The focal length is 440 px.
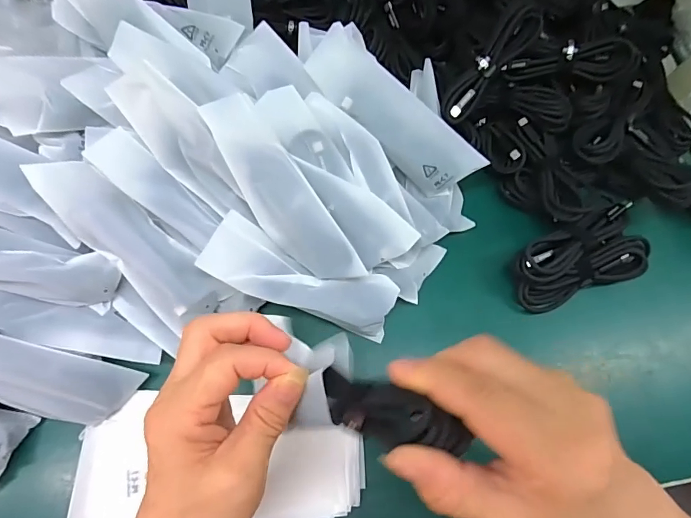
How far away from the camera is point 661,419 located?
34.0 cm

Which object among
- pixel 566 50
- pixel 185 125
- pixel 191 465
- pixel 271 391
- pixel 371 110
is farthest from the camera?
pixel 566 50

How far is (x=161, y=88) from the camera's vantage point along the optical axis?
0.863 ft

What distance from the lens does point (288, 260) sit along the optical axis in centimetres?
33.0

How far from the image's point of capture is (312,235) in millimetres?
321

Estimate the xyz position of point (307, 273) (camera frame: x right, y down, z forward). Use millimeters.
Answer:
(-29, 11, 335)

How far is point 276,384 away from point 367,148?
0.654 ft

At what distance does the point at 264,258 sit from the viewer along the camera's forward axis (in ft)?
1.037

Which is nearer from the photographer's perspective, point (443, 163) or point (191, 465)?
point (191, 465)

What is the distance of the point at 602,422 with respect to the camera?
165 mm

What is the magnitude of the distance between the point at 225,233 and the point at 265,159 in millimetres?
59

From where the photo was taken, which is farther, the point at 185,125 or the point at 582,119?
the point at 582,119

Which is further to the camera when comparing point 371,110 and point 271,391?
point 371,110

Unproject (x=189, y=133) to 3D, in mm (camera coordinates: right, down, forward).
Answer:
(-103, -82, 287)

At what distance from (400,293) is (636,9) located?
1.325 feet

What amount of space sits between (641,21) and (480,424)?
48.3 centimetres

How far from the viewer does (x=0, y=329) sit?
29.5 cm

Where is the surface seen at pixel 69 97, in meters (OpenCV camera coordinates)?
(-0.184, -0.108, 0.293)

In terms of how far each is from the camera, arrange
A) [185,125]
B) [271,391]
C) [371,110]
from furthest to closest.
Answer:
[371,110]
[185,125]
[271,391]

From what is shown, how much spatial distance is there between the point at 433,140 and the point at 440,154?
0.013 meters

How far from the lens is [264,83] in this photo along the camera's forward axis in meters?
0.332

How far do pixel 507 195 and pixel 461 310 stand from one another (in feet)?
0.379

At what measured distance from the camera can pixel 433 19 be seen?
1.398ft
